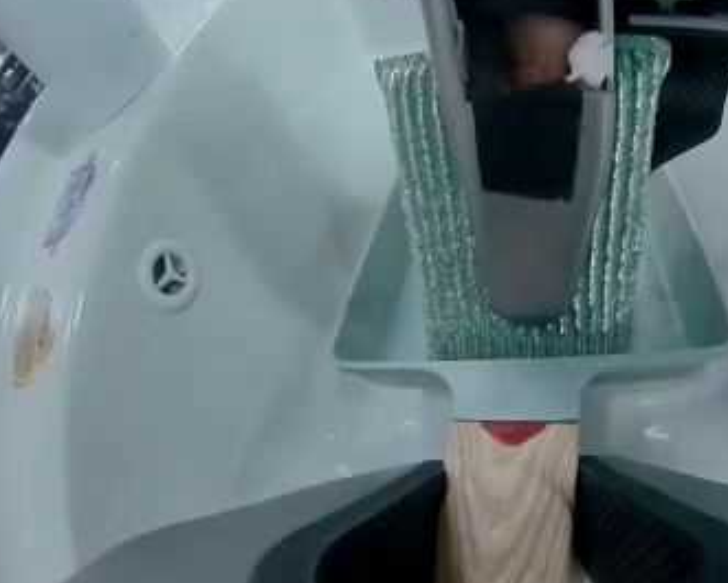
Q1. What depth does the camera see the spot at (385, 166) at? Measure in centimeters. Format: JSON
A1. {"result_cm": 26.7}

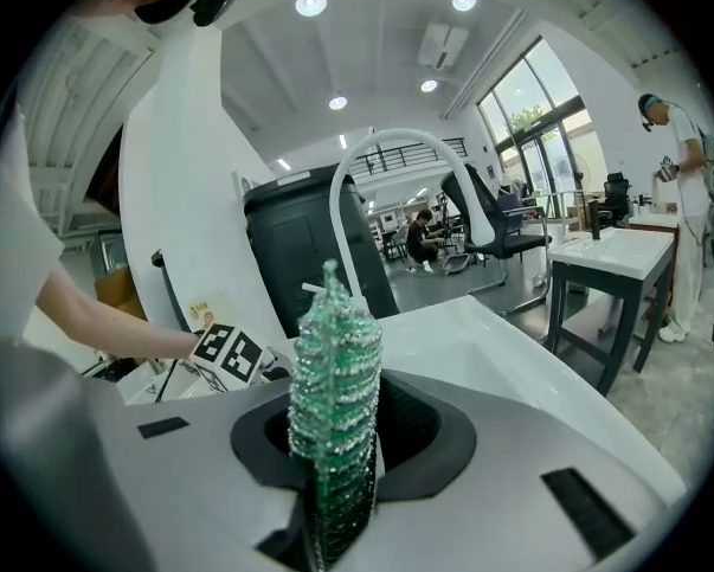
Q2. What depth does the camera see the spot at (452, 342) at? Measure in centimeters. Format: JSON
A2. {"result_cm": 28.0}

